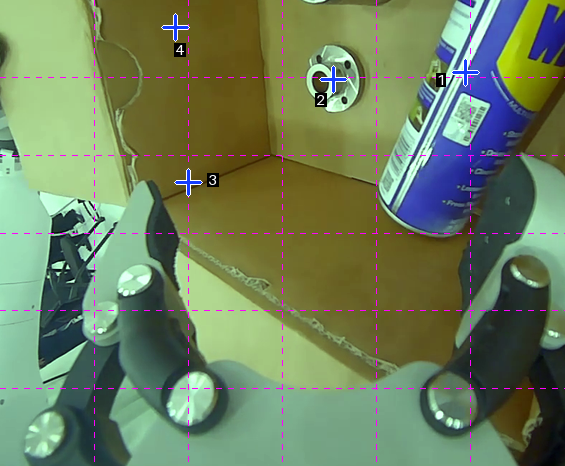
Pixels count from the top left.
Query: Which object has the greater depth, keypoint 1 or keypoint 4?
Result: Keypoint 4.
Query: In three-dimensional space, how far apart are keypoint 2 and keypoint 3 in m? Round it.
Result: 0.14 m.
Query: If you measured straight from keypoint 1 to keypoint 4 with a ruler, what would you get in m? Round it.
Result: 0.19 m.
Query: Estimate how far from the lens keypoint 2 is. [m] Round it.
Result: 0.22 m.
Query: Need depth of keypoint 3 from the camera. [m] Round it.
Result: 0.27 m.
